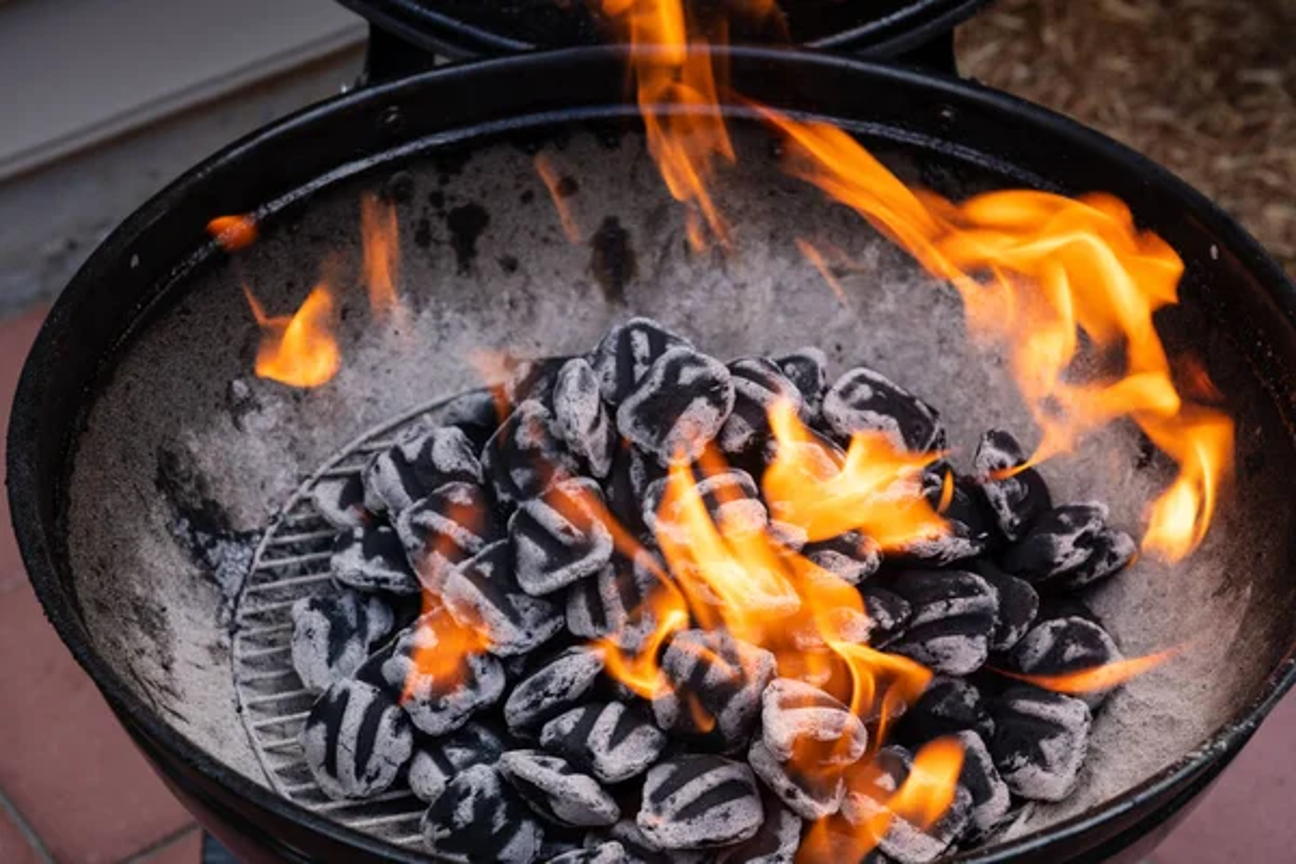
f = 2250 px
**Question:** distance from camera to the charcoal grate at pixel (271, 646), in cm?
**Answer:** 107.2 centimeters

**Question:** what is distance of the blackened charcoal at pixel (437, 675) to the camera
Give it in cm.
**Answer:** 100.6 centimeters

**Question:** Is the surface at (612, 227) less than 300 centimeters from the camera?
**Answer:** Yes

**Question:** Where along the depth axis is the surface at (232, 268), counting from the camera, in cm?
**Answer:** 109.7 centimeters

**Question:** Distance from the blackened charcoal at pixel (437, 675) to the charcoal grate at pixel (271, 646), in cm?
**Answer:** 10.8 centimeters

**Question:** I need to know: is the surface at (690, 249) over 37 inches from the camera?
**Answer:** Yes

